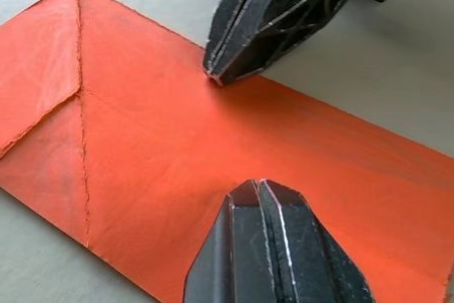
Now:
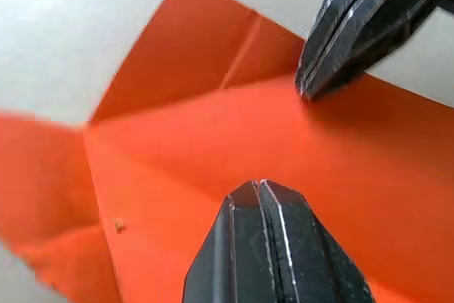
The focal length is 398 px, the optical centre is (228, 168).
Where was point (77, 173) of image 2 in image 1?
moved
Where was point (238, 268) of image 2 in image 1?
on the gripper
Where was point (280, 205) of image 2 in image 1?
on the gripper
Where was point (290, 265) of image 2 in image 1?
on the gripper
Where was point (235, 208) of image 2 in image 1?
on the gripper
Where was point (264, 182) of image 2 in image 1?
on the gripper
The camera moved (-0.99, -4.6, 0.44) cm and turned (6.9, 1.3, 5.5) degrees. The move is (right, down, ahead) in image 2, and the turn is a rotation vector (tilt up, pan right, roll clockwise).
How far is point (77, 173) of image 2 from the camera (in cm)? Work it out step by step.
In image 1: it moved, so can't triangulate
Depth by eye ≈ 11.3 cm
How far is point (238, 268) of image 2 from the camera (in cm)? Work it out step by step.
In image 1: it moves with the camera, so can't triangulate
Depth by eye ≈ 6.0 cm
